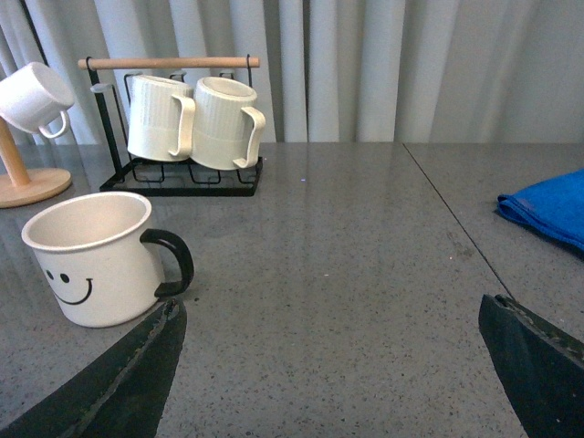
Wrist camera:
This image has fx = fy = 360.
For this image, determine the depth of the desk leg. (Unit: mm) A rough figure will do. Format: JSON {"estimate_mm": null}
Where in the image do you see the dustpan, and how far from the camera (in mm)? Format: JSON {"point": null, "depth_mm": null}
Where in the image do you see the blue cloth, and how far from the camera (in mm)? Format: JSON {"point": [547, 210], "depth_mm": 426}
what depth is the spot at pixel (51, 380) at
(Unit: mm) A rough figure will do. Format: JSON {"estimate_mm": 261}
